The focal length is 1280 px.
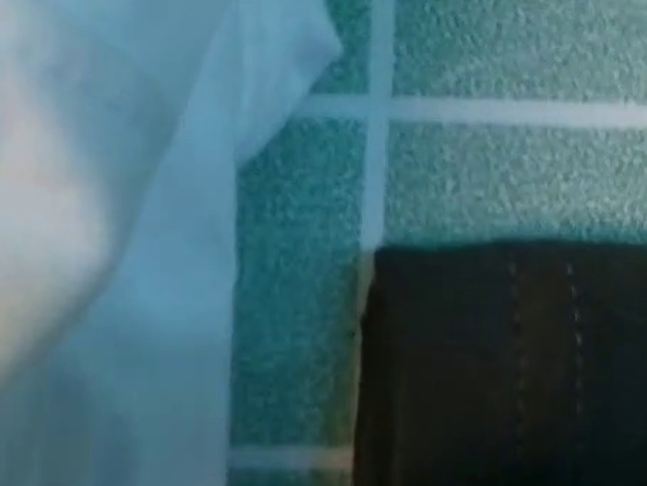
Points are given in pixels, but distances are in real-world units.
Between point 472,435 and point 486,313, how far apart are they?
13mm

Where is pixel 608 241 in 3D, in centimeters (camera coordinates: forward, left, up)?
(14.7, -3.2, 0.0)

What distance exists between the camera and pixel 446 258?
5.61 inches

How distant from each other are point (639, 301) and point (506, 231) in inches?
0.64

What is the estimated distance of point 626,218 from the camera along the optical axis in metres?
0.148

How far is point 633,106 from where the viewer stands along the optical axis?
15.0 centimetres

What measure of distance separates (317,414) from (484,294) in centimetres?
2.2

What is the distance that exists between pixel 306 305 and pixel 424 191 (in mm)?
18

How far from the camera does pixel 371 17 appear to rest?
14.6cm

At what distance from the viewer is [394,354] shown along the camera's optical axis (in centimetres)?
13.8

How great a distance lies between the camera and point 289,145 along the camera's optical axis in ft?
0.468

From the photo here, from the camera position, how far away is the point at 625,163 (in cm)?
14.9

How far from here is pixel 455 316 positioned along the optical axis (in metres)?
0.140

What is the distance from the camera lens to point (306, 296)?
14.2 cm

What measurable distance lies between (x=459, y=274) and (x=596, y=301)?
0.050 feet

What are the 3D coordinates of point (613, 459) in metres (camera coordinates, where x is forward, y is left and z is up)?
(0.139, -0.031, -0.023)

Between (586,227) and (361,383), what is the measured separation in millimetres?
31

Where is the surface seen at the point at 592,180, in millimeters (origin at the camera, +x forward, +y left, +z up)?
(148, -30, 7)
